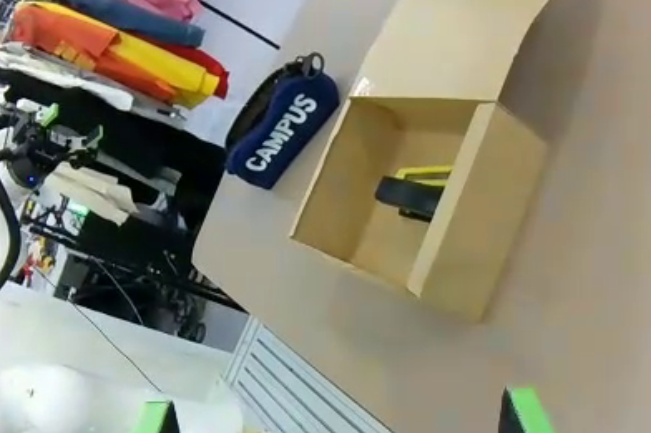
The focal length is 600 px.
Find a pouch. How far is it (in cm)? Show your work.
Pixel: (283, 121)
Endpoints: (236, 175), (323, 66)
Size in the image = √((323 − 236)² + (175 − 66)²) = 139 px
Physical size ≈ 21.4 cm
Depth = focal length × physical size ÷ size in the image = 600 × 21.4 ÷ 139 = 92.4 cm
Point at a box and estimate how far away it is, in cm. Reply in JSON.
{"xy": [464, 231], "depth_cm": 50.4}
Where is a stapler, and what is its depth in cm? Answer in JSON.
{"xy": [409, 193], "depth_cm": 61.6}
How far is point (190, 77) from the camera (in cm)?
196.8
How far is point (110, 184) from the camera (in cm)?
203.1
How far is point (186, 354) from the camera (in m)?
2.237
